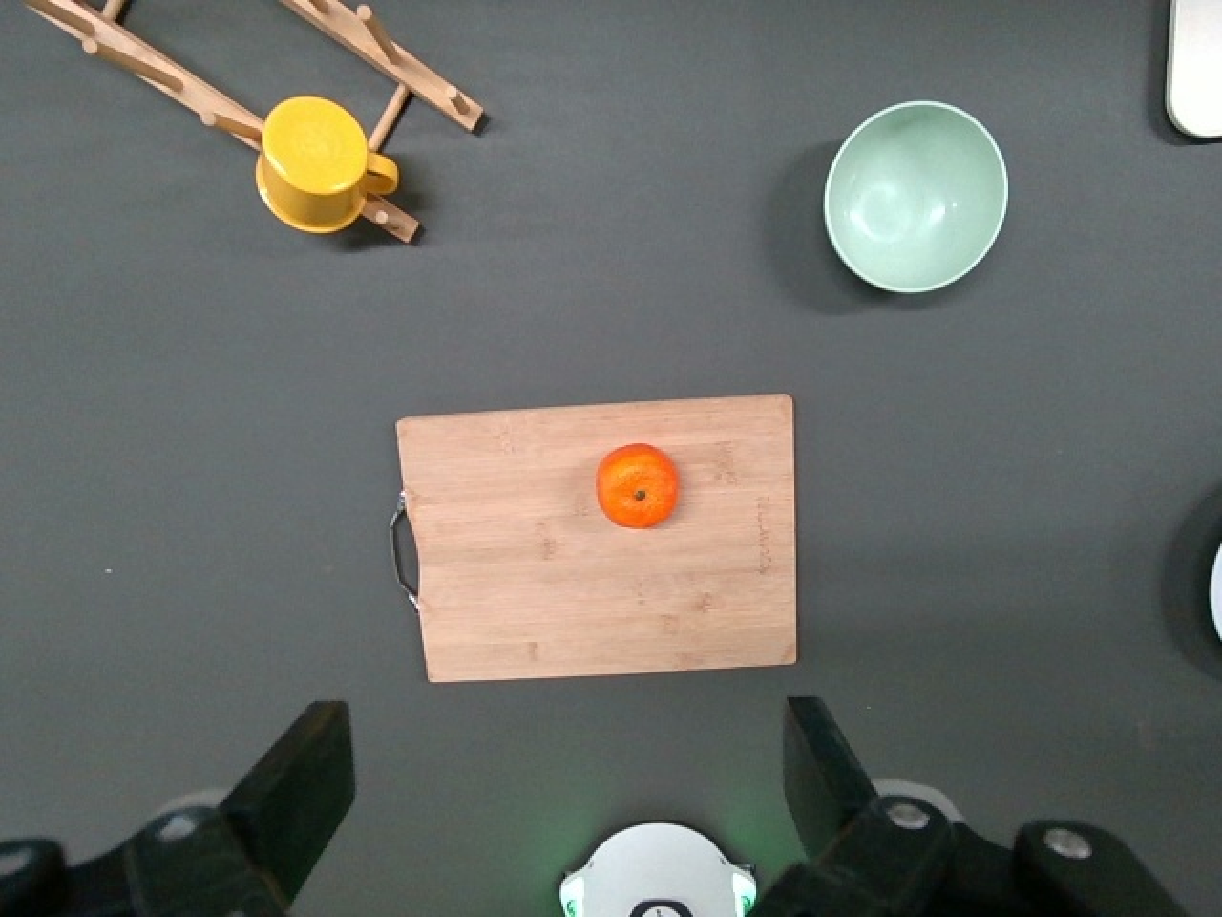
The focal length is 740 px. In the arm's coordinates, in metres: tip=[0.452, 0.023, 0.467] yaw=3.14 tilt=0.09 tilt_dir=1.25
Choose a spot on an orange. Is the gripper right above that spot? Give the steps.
Orange: pixel (638, 476)
Going straight down, the gripper lands at: (618, 454)
Gap right in the picture: about 0.015 m
Gap up in the picture: about -0.015 m
Picture right, in the arm's axes = (cos(yaw), sin(yaw)) = (cos(3.14), sin(3.14)) = (-1.000, 0.002)
Picture up, in the arm's axes = (-sin(yaw), cos(yaw)) = (-0.002, -1.000)
Move = gap right * picture right + gap up * picture up = 0.015 * (-1.000, 0.002) + (-0.015) * (-0.002, -1.000) = (-0.015, 0.015) m
Target = tip + move = (0.452, 0.023) + (-0.015, 0.015) = (0.437, 0.038) m
Distance to move = sqrt((-0.015)^2 + 0.015^2) = 0.021 m
Lined up (within 0.02 m)? 0.021 >= 0.02, so no
